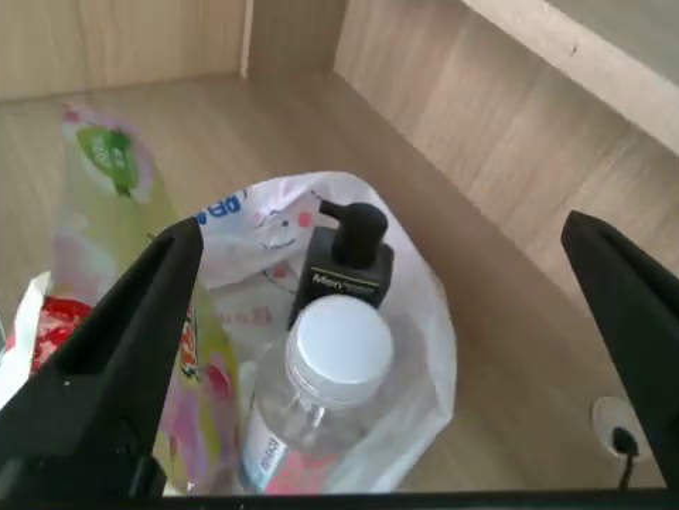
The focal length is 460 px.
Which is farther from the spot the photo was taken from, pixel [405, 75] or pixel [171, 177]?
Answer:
The farther one is pixel [405, 75].
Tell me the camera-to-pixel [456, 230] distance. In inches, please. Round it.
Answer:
I'd estimate 20 in.
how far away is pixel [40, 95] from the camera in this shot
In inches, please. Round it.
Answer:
Estimated at 19 in.
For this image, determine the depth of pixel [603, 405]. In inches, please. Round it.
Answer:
16 in from the camera.
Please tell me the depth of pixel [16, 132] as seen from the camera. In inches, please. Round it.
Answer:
Close to 17 in.
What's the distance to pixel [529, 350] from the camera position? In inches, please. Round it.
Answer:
Its depth is about 16 in.
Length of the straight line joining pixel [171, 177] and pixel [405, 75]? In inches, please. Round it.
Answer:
~11 in
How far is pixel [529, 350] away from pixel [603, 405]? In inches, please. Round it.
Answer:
Around 3 in.
